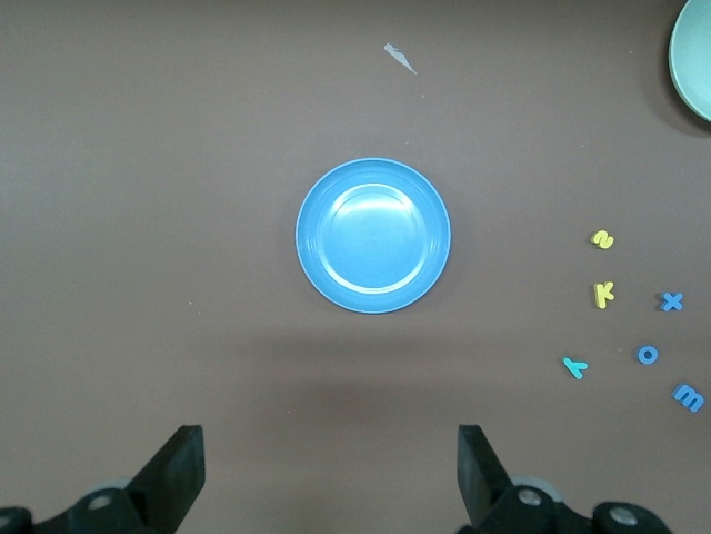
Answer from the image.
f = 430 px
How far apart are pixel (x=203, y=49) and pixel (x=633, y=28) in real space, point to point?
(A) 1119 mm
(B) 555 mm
(B)
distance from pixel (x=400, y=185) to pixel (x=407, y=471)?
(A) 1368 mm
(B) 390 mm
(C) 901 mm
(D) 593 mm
(B)
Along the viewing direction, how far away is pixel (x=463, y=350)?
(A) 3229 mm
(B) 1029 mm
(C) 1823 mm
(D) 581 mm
(D)
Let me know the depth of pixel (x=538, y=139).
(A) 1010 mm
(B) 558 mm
(B)
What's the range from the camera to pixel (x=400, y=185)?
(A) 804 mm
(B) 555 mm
(B)
